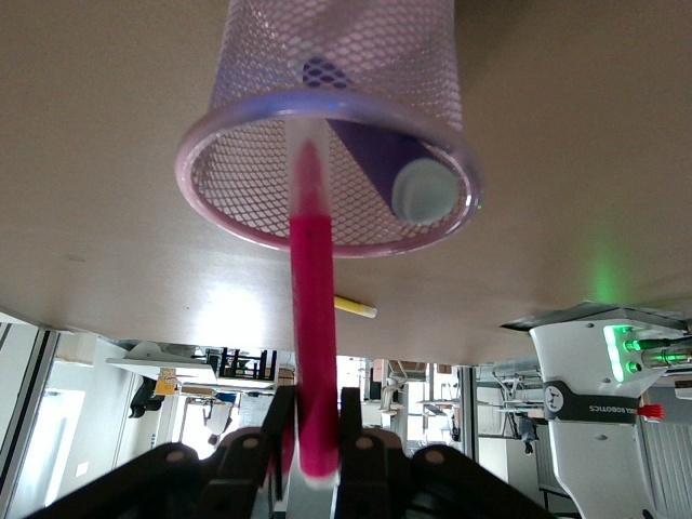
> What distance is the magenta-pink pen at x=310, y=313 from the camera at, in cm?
Around 13.9 centimetres.
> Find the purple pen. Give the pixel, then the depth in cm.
x=378, y=161, 10.8 centimetres
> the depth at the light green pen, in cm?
I can't tell, because I don't see any light green pen.
